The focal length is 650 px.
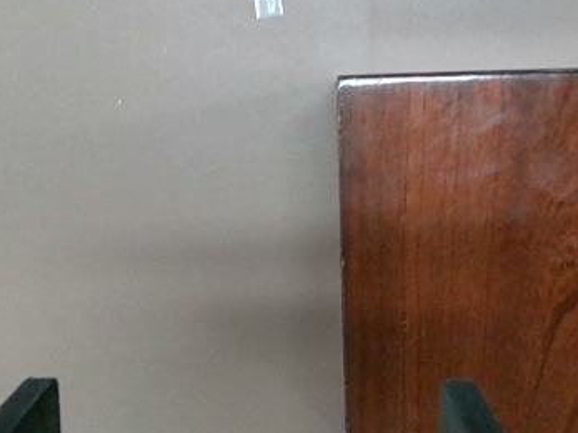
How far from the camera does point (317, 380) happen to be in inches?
24.85

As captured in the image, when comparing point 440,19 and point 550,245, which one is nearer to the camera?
point 550,245

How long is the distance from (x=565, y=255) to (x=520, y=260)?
1.05 inches

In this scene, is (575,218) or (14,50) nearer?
(575,218)

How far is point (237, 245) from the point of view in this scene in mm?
613

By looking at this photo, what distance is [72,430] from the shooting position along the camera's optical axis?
65.6 cm

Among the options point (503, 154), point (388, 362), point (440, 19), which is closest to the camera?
point (503, 154)

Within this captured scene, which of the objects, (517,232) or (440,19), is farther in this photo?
(440,19)

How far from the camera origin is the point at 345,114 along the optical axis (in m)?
0.377

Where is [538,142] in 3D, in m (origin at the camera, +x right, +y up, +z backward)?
(0.147, 0.044, -0.375)

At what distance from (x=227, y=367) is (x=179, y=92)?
0.265 metres

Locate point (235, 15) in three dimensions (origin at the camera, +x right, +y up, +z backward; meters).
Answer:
(-0.049, 0.183, -0.574)

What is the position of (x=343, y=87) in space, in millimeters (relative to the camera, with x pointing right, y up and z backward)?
(32, 76, -375)

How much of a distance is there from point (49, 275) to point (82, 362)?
0.298 ft

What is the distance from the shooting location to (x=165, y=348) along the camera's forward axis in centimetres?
63.5

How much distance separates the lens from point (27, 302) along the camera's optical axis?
24.97 inches

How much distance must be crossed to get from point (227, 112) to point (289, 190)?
0.092 m

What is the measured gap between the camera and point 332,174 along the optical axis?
1.955 feet

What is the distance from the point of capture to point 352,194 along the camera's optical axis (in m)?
0.386

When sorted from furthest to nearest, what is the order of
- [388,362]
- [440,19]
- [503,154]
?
1. [440,19]
2. [388,362]
3. [503,154]

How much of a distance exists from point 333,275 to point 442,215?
0.238m

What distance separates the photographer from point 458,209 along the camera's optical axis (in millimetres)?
385

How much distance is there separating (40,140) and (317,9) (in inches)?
11.27
